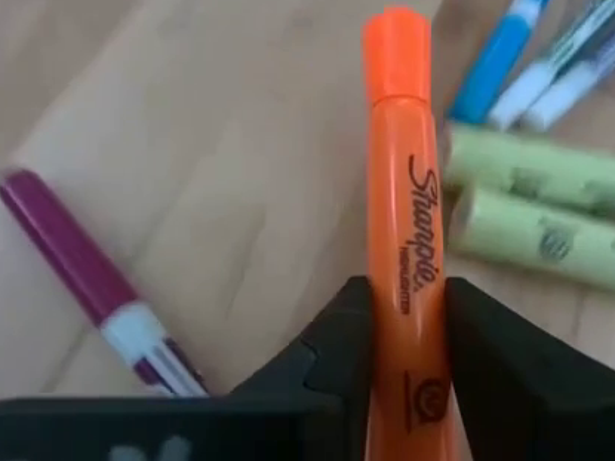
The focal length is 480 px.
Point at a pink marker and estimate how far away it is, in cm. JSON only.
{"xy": [125, 319], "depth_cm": 11.0}
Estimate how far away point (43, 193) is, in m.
0.118
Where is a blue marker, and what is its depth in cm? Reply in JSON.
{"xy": [497, 60], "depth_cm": 15.5}
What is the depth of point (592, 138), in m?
0.162
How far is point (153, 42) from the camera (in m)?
0.147
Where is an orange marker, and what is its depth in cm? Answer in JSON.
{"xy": [411, 424], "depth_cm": 9.1}
